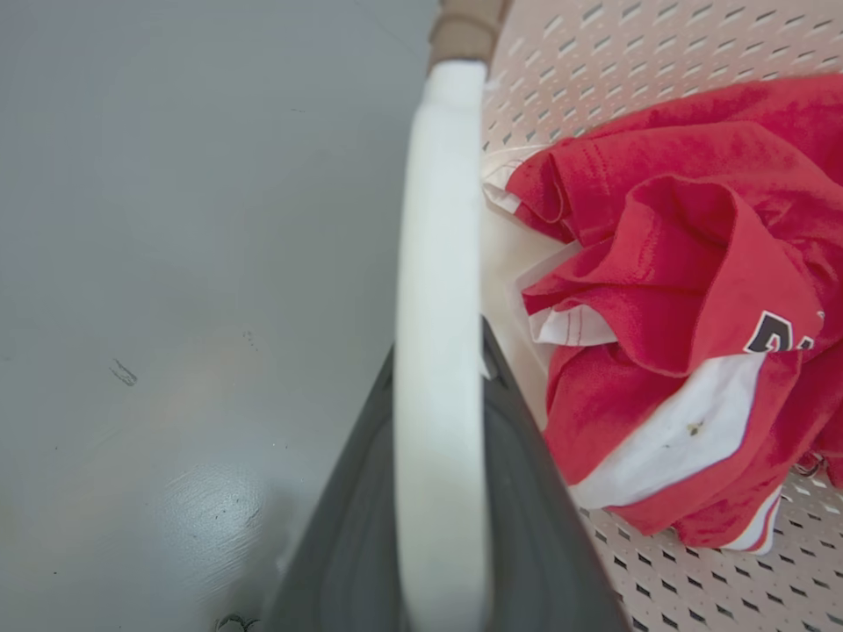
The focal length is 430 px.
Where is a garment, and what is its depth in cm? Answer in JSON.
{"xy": [760, 312], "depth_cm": 13.4}
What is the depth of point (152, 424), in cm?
19.6
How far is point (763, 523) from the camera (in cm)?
17.6
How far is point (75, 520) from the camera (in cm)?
18.9
